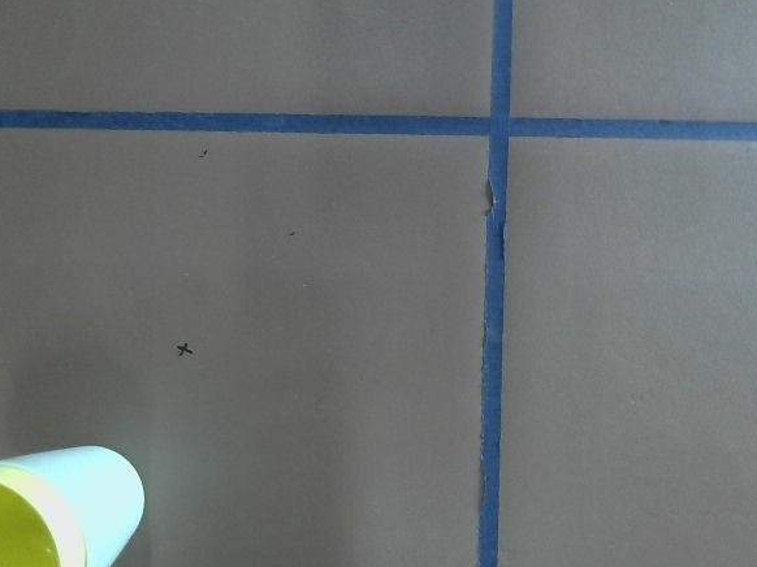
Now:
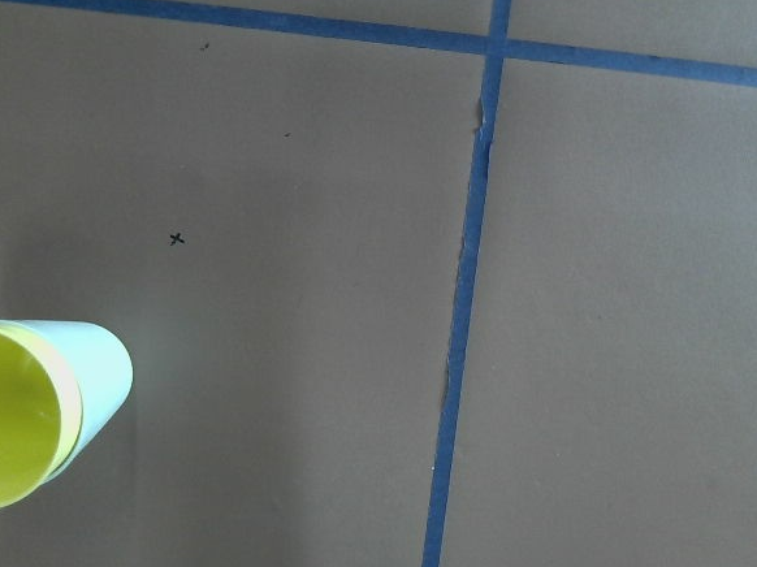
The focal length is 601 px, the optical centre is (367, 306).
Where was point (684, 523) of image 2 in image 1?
out of view
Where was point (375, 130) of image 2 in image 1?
[382, 221]
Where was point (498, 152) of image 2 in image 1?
[513, 232]
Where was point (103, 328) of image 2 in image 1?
[112, 451]
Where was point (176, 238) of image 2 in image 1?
[183, 349]
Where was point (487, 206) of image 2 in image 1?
[507, 288]
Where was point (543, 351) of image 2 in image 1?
[584, 439]
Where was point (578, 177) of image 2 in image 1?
[600, 250]
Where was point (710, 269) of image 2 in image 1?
[756, 336]
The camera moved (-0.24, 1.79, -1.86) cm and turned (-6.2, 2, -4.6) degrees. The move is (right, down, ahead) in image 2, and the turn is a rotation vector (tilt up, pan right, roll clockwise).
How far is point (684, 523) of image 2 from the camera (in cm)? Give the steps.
Same point in image 1: out of view, so can't triangulate
Estimated depth ≈ 35.3 cm
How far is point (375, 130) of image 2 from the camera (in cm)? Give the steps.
Same point in image 1: (382, 221)
Lens distortion: small
Corrected for the turn = (382, 221) rotated by (6.2, -2, 4.6) degrees = (371, 154)
Disparity in y = 154 − 130 = 24 px
Pixels from centre = 154 − 306 = -152 px
Depth = (focal length × move down − pixels from centre × move ahead) ÷ disparity = (601 × 1.79 − (-152) × (-1.86)) ÷ 24 = (1075.79 − 282.72) ÷ 24 = 793.07 ÷ 24 = 33.0 cm
